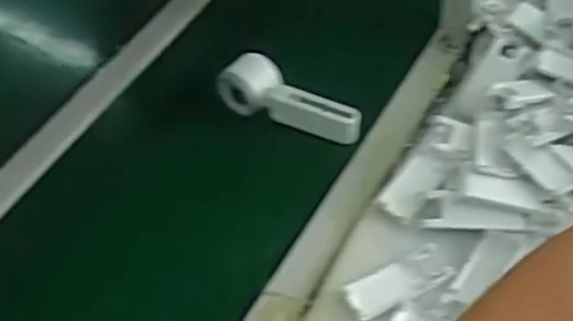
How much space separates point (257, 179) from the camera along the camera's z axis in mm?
822

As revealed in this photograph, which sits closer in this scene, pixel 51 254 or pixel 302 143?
pixel 51 254

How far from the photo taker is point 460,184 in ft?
2.289

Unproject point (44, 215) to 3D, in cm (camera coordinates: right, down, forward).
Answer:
(-21.8, 5.0, 64.0)

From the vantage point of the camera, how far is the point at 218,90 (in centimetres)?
80.2

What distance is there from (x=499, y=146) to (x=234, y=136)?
0.298 metres

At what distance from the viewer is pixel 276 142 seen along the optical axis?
2.681 ft

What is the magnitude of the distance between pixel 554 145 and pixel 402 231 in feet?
0.567

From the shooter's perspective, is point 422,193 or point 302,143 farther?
point 302,143

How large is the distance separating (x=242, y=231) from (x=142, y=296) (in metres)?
0.123

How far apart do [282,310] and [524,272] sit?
0.899 ft

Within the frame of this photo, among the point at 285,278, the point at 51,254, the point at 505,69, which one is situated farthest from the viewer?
the point at 505,69

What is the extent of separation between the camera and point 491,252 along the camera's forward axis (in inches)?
26.33

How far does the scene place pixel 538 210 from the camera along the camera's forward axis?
0.676 metres

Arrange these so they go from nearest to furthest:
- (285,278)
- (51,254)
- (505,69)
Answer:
(51,254), (285,278), (505,69)

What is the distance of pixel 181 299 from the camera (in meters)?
0.663

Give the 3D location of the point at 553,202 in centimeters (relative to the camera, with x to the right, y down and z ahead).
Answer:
(26.0, 4.1, 68.1)

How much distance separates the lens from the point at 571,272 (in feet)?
1.440

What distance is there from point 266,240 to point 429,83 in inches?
10.51

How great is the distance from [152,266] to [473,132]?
0.352 m

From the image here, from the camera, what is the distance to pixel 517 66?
0.777m

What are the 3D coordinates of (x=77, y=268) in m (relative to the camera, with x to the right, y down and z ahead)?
(-0.188, 0.097, 0.631)

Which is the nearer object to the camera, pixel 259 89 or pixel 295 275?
pixel 295 275
